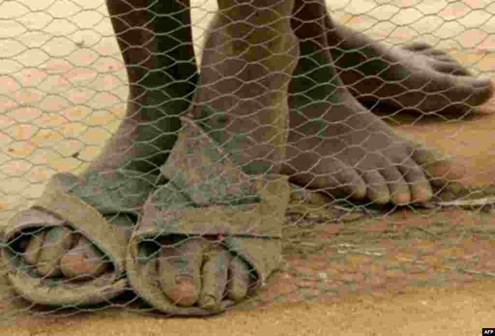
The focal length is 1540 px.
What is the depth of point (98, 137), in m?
1.469
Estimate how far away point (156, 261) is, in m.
1.149
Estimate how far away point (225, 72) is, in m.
1.214
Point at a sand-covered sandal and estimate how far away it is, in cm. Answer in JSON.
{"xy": [209, 214], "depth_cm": 116.8}
